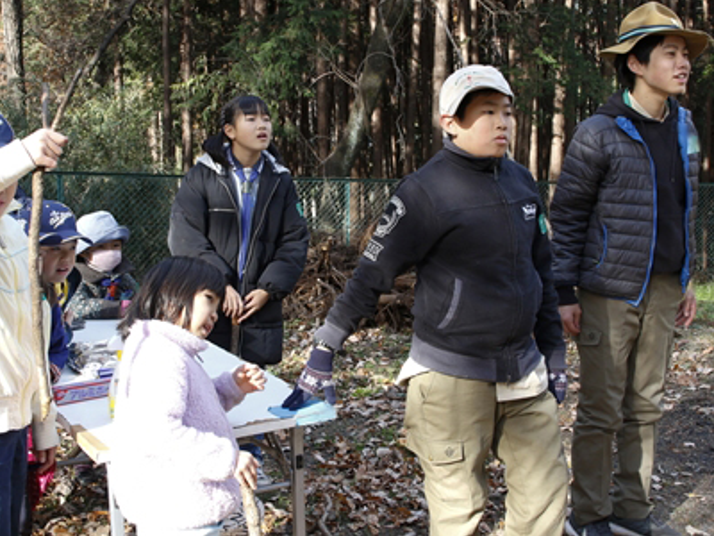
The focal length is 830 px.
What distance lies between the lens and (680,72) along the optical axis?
3678mm

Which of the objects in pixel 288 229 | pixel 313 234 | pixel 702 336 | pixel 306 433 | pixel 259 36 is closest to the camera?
pixel 288 229

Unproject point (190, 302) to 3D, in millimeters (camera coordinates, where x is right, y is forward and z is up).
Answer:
(-525, 2618, -109)

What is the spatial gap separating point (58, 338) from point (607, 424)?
250 centimetres

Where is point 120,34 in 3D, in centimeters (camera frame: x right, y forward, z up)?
(-597, 2073, 588)

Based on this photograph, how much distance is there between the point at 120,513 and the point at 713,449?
4.00 metres

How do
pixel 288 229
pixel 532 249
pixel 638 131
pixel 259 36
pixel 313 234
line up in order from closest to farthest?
pixel 532 249
pixel 638 131
pixel 288 229
pixel 313 234
pixel 259 36

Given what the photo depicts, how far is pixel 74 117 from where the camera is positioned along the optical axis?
49.4ft

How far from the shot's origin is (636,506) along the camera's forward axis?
4.04 meters

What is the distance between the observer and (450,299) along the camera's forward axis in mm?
2959

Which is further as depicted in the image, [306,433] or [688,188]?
[306,433]

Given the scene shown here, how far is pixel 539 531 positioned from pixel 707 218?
16.5 meters

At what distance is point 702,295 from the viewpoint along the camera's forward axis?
14.8m

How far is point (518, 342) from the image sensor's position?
3.04 m

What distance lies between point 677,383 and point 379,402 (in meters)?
2.56

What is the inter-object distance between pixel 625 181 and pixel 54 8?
20.8 m

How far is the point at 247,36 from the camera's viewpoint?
1541cm

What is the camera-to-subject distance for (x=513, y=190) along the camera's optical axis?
3.08m

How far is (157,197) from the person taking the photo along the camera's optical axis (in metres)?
11.5

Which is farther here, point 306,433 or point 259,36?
point 259,36

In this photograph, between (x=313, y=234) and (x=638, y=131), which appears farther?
(x=313, y=234)

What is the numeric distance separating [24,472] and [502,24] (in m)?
14.0

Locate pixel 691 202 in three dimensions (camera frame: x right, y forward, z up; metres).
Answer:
(1.57, 3.94, 0.31)
